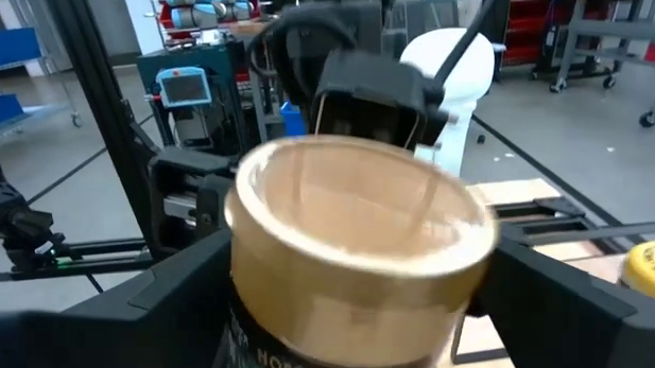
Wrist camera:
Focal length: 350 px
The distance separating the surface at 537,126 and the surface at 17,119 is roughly 16.3 feet.
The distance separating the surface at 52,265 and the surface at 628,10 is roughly 15.0 feet.
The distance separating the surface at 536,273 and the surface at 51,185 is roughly 11.1 feet.
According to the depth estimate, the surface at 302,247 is 0.2 feet from the camera.
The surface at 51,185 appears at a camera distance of 8.7 feet.
